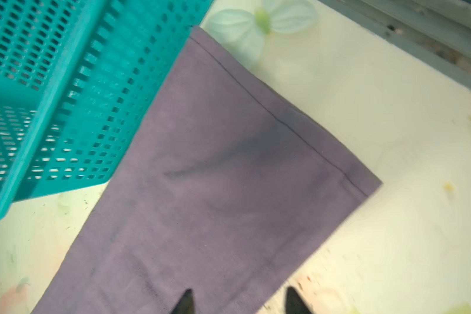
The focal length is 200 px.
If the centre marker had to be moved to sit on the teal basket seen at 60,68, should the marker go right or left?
left
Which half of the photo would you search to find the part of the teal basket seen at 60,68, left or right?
left
